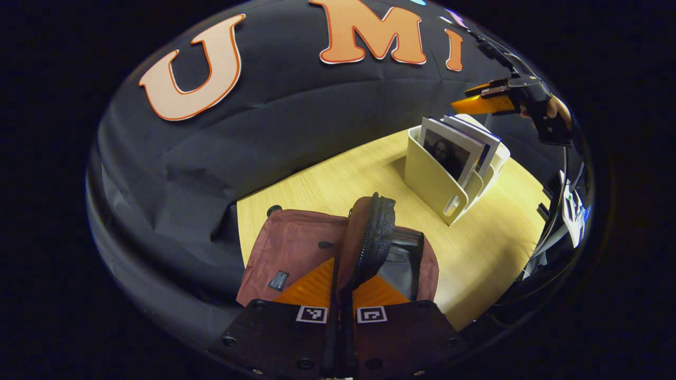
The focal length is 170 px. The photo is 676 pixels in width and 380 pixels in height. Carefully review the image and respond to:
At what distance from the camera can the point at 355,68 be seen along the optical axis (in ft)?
1.049

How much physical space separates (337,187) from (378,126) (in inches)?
12.18

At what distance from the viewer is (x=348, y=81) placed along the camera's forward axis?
0.352 metres

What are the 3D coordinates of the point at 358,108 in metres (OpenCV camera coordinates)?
(0.065, -0.303, 0.456)

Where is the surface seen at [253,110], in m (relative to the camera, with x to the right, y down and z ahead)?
(-0.200, -0.232, 0.322)

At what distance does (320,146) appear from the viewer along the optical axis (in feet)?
1.786

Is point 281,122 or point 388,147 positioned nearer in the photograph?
point 281,122

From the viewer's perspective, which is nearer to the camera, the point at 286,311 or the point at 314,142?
the point at 286,311

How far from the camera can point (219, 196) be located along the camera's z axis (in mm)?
482

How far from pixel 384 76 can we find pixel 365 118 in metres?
0.182

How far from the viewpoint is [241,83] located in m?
0.244

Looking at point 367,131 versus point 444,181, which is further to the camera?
point 367,131

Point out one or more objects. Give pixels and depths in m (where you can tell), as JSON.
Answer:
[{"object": "wooden table", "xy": [491, 253]}, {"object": "cream bookshelf", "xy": [435, 185], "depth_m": 0.376}, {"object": "maroon schoolbag", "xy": [293, 248]}, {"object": "black cloth wall", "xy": [317, 121], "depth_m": 0.442}]

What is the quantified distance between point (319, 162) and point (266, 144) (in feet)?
0.817

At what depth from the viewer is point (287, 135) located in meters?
0.438

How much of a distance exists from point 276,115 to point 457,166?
465 mm

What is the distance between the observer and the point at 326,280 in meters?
0.102

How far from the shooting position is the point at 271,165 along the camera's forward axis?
50.9 cm
